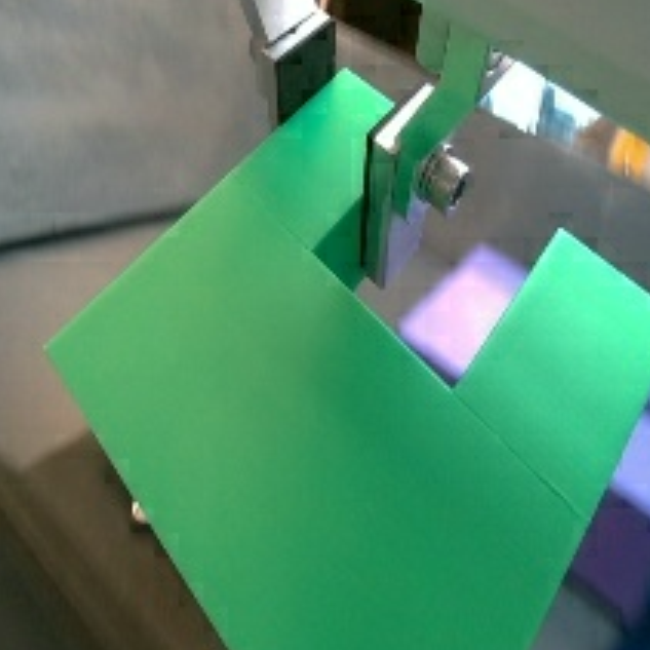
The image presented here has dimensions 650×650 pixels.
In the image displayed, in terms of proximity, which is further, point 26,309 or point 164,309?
point 26,309

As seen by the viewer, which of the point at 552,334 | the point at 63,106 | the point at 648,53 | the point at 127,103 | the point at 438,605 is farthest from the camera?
the point at 127,103

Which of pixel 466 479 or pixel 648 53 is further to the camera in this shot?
pixel 466 479

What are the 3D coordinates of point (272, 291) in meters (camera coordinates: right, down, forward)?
(-0.012, -0.006, 0.111)

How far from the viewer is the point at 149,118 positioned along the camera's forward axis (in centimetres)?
42.8

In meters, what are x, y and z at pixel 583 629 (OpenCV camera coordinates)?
(0.134, 0.119, 0.252)

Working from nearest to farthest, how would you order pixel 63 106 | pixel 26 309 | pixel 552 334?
pixel 552 334
pixel 26 309
pixel 63 106

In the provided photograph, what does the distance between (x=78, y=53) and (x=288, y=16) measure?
13.27 inches

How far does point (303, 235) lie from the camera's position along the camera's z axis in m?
0.117

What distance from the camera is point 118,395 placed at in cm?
10.1

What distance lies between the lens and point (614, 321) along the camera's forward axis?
4.15 inches

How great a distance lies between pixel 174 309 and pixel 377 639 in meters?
0.067

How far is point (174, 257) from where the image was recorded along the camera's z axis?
0.115 meters

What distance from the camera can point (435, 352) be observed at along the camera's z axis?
0.948 ft

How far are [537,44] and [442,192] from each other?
50 mm

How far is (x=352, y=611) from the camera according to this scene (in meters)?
0.084

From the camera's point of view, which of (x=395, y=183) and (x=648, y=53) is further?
(x=395, y=183)

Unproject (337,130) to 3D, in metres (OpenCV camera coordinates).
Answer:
(0.003, -0.040, 0.132)

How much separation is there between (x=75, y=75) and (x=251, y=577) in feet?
1.278

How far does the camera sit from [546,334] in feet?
0.342

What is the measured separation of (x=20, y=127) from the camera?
1.082ft
